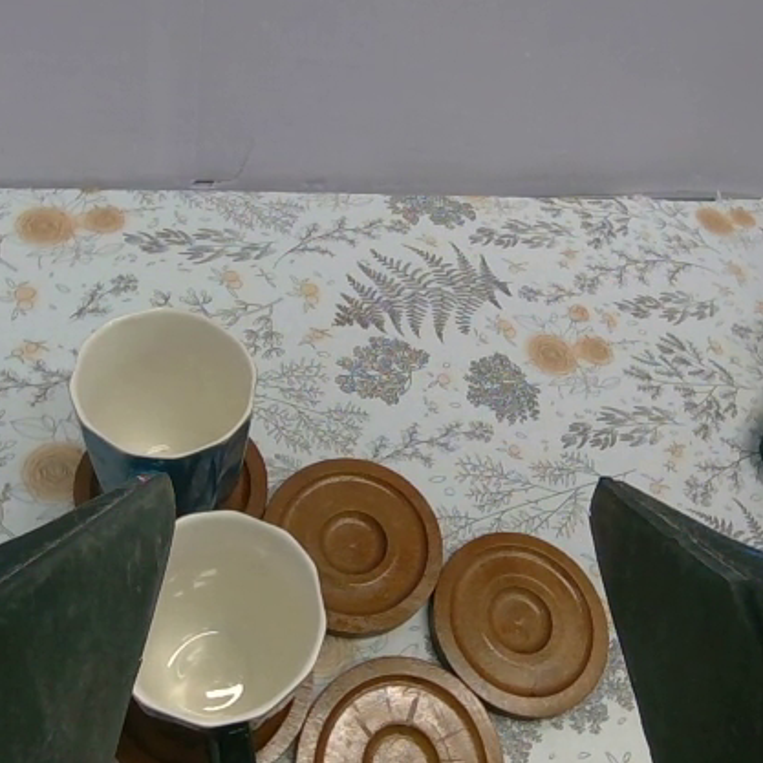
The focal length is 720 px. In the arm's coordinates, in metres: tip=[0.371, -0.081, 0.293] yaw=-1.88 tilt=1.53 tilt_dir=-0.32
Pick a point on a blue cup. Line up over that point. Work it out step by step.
Blue cup: pixel (161, 383)
Going straight down, the gripper lands at: (290, 692)
Gap right in the picture ≈ -0.077 m
Gap up in the picture ≈ 0.151 m
Picture right, in the arm's axes = (cos(yaw), sin(yaw)) = (cos(-1.88), sin(-1.88)) = (-0.304, -0.953)
Picture up, in the arm's axes = (-sin(yaw), cos(yaw)) = (0.953, -0.304)
Move = gap right × picture right + gap up × picture up = -0.077 × (-0.304, -0.953) + 0.151 × (0.953, -0.304) = (0.167, 0.027) m
New position = tip + move = (0.371, -0.081) + (0.167, 0.027) = (0.538, -0.054) m
Distance to move = √(0.167² + 0.027²) = 0.169 m
Lined up before moving (within 0.02 m)? 0.169 ≥ 0.02, so no
